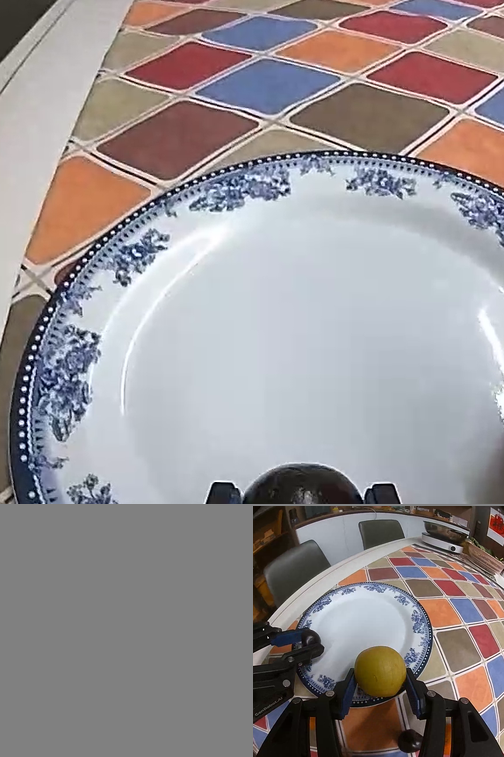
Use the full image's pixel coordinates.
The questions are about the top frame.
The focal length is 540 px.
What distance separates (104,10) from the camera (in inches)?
20.56

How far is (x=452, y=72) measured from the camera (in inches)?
13.14

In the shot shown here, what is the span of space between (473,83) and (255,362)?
253mm

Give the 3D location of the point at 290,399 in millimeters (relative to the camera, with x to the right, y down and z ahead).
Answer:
(12, 46, 163)

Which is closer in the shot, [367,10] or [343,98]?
[343,98]

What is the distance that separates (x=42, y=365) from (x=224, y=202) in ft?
0.327

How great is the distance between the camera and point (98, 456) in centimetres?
14.9

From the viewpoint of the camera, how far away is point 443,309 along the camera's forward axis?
7.20 inches

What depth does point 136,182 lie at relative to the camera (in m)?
0.265

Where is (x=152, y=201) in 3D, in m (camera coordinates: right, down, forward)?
(-0.042, -0.022, 0.228)

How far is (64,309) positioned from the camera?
190mm

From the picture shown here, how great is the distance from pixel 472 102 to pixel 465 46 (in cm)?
10.0

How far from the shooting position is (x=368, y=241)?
210 millimetres

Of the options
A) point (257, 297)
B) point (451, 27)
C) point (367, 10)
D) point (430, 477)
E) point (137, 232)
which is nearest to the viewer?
point (430, 477)

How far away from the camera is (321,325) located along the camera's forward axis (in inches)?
7.21

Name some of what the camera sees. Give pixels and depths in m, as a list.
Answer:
- checked cloth (484, 100): 0.303 m
- blue-and-white plate (308, 328): 0.183 m

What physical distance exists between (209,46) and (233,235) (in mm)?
236

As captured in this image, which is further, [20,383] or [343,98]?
[343,98]
